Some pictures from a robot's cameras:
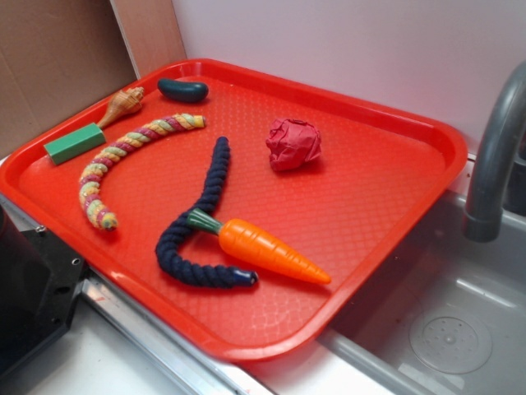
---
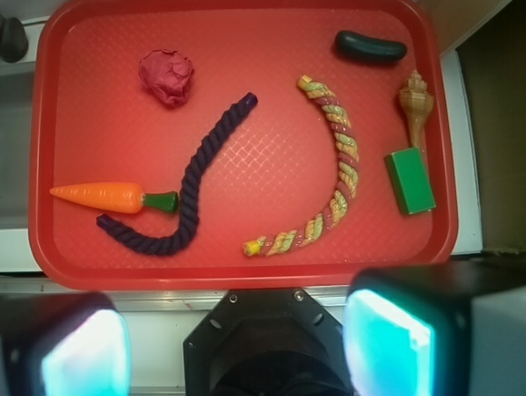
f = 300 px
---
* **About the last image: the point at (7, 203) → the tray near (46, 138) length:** 8 centimeters.
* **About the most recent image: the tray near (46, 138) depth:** 26 centimeters.
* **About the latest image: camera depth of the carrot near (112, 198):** 25 centimeters.
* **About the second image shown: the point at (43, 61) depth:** 26 centimeters.
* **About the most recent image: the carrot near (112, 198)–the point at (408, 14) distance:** 34 centimeters.
